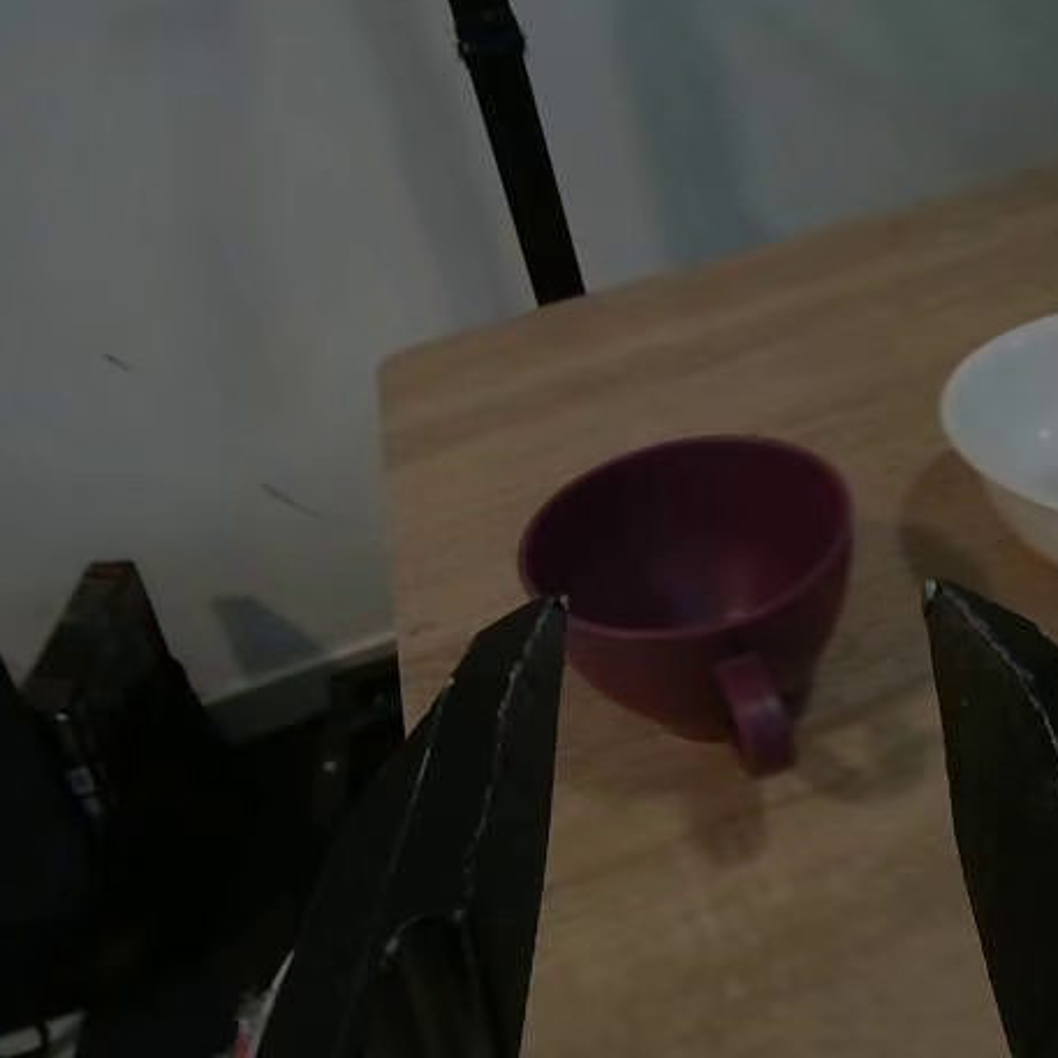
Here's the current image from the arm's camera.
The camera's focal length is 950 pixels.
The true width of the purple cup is 9.6 cm.
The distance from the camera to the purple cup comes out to 30.6 cm.
